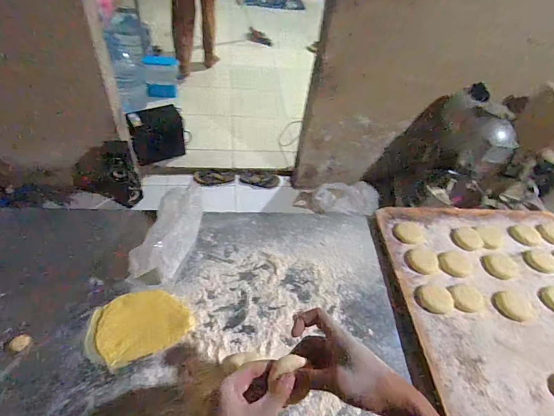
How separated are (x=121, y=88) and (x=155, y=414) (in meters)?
2.57

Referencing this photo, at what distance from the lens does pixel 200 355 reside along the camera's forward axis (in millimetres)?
512

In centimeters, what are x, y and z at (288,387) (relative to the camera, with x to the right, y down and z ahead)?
(1.3, 20.1, 37.6)

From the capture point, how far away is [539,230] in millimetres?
735

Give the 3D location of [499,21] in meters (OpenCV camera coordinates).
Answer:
(0.973, -0.813, 1.561)

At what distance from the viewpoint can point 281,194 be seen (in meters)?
1.91

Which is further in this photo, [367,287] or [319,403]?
[367,287]

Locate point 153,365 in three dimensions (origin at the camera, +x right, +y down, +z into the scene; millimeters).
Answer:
(-185, 235, 497)

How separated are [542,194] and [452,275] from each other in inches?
62.46

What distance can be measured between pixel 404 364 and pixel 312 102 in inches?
61.57

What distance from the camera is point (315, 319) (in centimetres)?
41.0

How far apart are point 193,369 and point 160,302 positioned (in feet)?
0.42

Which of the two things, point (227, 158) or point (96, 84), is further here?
point (227, 158)

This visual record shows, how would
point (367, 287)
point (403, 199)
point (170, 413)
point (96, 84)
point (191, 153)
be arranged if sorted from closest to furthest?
point (170, 413), point (367, 287), point (96, 84), point (403, 199), point (191, 153)

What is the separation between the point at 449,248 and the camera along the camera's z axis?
684 mm

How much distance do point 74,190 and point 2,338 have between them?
120.9 centimetres

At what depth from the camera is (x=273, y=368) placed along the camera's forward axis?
1.274 ft

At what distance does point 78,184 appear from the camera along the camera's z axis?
1.55 m

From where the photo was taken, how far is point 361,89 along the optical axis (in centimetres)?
185.9

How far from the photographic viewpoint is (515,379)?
52.5 cm

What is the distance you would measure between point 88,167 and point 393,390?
1635 mm

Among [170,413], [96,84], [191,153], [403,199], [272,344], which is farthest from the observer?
[191,153]

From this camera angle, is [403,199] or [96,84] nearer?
[96,84]
